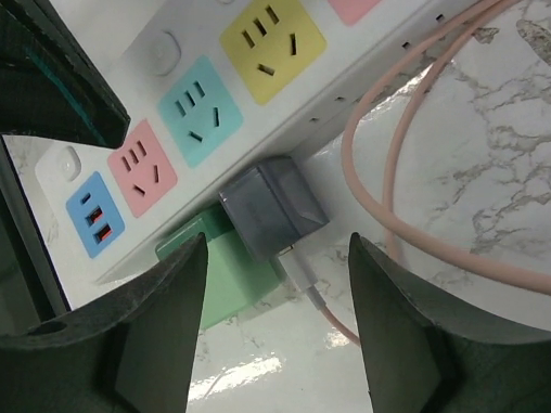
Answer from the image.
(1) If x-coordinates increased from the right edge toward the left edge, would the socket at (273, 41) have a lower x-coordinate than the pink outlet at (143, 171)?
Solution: Yes.
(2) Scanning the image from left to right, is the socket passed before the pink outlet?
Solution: No.
